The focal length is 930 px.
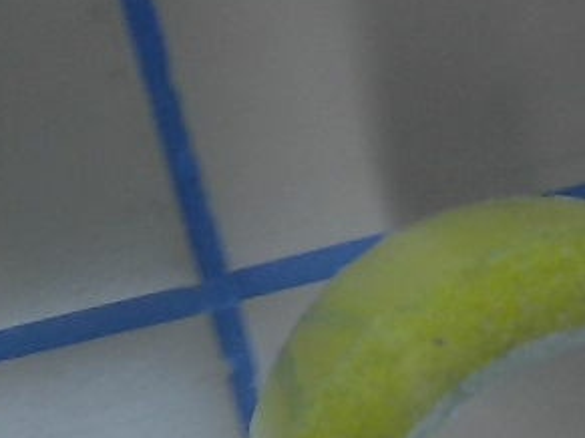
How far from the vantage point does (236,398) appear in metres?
0.294

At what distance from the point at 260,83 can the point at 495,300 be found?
16.1 cm

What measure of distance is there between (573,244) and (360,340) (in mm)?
33

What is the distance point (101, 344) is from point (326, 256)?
0.076 m

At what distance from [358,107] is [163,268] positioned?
77 millimetres

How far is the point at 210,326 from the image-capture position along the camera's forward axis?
0.951 ft

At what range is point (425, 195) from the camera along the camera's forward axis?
11.23 inches

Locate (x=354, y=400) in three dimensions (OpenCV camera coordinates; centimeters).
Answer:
(0.9, 2.5, 13.0)

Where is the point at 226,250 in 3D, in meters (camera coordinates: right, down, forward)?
(-0.021, 0.010, 0.286)

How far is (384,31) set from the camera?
277mm

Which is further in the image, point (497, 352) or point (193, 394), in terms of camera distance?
point (193, 394)

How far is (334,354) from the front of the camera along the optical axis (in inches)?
5.37

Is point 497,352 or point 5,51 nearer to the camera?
point 497,352

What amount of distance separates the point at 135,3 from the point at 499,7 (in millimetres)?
107

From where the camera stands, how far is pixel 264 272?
0.944 feet

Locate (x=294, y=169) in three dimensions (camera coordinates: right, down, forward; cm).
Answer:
(0.1, -1.5, 28.3)

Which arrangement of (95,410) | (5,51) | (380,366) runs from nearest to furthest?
(380,366), (5,51), (95,410)

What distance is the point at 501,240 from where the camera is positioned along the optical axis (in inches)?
5.47

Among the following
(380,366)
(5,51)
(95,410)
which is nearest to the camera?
(380,366)

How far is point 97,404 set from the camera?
29.3cm

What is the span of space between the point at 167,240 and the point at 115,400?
2.16 inches

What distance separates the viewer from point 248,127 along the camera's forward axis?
11.04 inches

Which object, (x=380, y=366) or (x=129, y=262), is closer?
(x=380, y=366)
